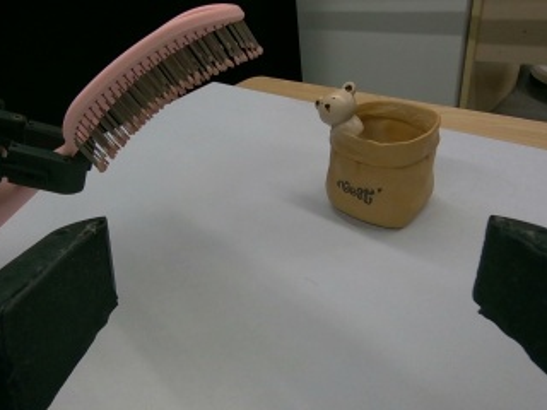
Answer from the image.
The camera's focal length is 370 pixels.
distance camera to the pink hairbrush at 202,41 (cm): 19
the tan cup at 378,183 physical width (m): 0.07
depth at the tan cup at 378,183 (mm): 267
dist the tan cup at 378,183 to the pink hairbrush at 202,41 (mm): 155
